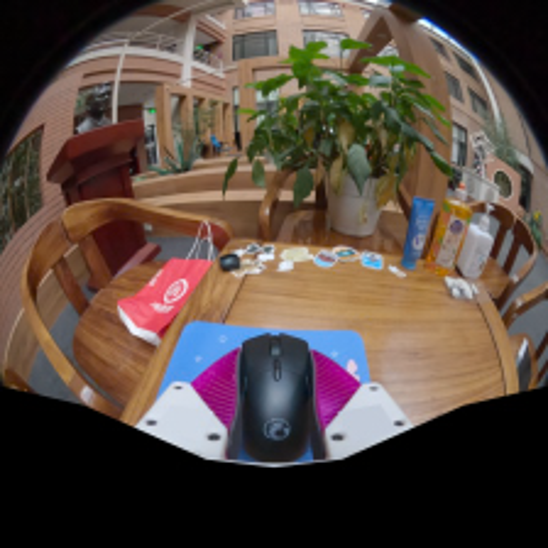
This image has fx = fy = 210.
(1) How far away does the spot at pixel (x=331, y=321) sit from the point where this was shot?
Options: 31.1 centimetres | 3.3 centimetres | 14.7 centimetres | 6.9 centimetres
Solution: 31.1 centimetres
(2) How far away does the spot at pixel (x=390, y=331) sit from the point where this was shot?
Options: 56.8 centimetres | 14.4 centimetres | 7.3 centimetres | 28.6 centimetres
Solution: 28.6 centimetres
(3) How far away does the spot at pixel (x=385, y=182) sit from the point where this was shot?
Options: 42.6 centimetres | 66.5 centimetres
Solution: 66.5 centimetres
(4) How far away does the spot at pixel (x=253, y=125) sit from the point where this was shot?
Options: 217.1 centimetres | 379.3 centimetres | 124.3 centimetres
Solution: 379.3 centimetres
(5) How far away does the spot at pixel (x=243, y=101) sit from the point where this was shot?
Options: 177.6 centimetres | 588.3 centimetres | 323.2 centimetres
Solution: 323.2 centimetres
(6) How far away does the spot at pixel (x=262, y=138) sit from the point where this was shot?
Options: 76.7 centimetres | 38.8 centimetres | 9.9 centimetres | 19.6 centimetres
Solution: 76.7 centimetres
